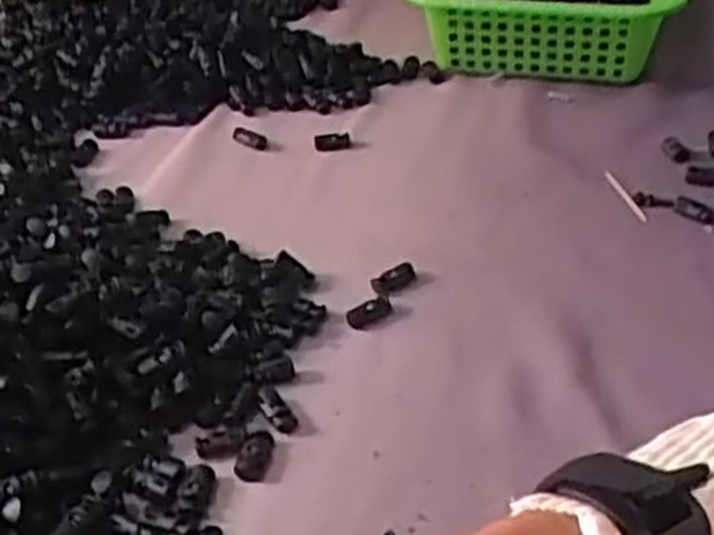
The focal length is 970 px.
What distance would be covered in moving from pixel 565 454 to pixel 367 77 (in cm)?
41.9

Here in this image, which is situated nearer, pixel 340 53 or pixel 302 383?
pixel 302 383

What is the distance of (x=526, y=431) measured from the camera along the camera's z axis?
1.657 ft

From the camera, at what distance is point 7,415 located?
473mm

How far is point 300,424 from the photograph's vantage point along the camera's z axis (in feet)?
1.688

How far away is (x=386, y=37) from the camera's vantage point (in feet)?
3.056

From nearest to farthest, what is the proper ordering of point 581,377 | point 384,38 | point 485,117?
1. point 581,377
2. point 485,117
3. point 384,38

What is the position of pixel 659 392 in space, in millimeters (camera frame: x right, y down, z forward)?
(161, 66, 520)

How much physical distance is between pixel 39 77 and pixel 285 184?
0.241 meters

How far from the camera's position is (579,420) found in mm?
507

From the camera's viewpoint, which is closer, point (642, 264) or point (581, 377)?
point (581, 377)

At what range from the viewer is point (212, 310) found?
1.818ft

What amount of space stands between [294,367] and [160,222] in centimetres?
17.5

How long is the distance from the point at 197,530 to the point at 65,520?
0.061 m

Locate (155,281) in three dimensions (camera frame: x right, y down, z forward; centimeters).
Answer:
(-11.7, 0.8, 55.6)

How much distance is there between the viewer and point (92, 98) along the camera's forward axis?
0.781 meters

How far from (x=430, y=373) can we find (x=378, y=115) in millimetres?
295

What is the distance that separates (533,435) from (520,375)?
0.040 meters

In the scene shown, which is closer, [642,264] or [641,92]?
[642,264]

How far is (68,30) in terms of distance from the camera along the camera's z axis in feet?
2.702

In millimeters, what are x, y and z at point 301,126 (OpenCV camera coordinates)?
(-44, -112, 764)

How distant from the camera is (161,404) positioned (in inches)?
20.03

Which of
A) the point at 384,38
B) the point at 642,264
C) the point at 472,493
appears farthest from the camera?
the point at 384,38
